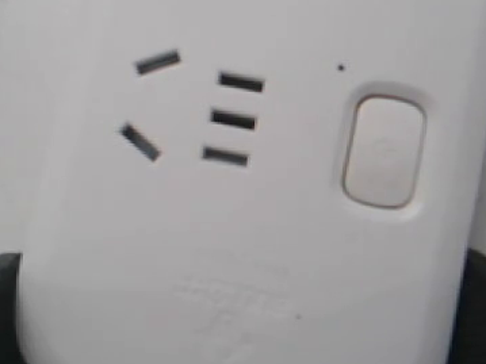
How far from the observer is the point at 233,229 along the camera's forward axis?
110mm

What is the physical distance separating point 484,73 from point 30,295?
8.2 cm

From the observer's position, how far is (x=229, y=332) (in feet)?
0.35

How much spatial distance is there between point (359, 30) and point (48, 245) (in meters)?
0.06

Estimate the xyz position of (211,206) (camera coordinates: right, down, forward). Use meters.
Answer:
(-0.005, 0.004, 0.110)

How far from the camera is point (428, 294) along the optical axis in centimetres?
10.7

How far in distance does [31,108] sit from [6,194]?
0.73 inches

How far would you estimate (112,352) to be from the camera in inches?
4.18

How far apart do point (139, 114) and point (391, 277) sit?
0.163 feet

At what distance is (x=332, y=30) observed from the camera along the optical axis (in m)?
0.11

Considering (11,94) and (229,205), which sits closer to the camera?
(229,205)

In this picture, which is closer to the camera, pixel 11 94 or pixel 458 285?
pixel 458 285

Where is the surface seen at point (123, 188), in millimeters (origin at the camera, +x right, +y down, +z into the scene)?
(-20, 1, 113)

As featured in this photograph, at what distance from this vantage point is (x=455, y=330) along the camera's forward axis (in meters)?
0.11

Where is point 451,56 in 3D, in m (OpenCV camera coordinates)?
(0.034, -0.020, 0.107)

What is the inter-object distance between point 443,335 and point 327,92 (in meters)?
0.04

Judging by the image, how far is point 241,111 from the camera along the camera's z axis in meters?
0.11

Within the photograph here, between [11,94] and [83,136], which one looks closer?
[83,136]

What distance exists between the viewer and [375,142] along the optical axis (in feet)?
0.36

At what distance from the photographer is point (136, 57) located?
0.11 metres

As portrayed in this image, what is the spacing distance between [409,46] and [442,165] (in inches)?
0.80
